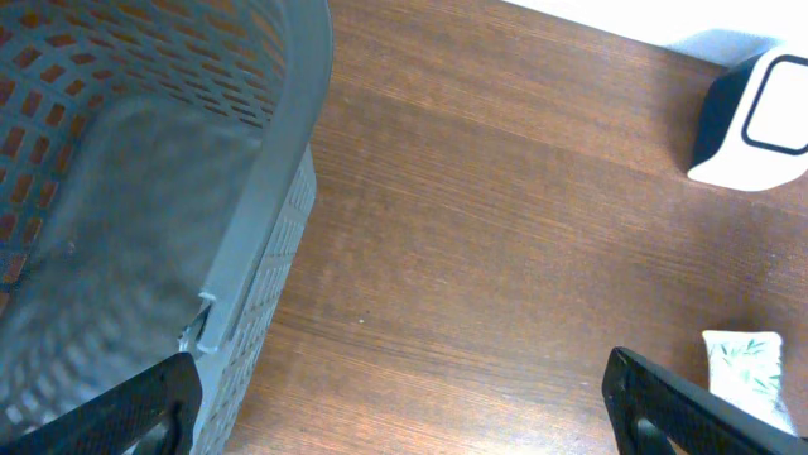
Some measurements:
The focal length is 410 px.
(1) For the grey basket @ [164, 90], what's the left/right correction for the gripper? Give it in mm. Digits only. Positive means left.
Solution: 233
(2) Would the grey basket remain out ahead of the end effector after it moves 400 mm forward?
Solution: No.
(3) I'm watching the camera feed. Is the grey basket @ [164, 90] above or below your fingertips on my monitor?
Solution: Above.
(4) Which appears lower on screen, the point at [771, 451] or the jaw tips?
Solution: The point at [771, 451].
